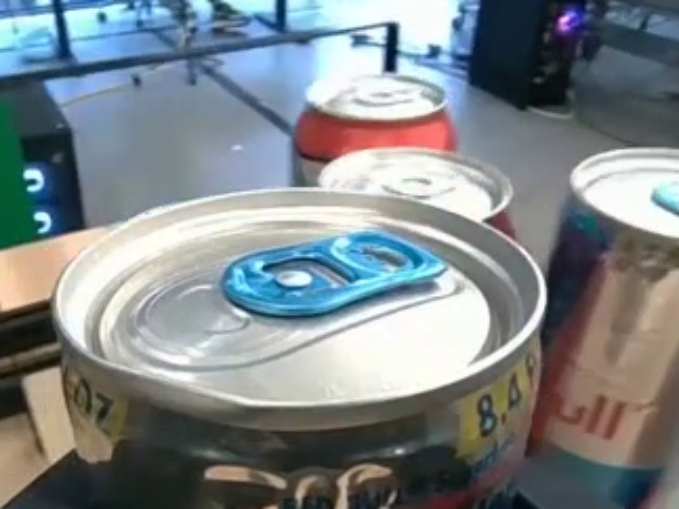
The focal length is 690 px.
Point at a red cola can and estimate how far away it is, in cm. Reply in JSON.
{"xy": [440, 177], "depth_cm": 20.1}
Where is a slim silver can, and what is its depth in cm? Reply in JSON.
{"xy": [299, 324], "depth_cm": 7.3}
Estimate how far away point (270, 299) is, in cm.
7.5
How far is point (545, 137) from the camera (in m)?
2.706
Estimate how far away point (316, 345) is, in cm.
7.0
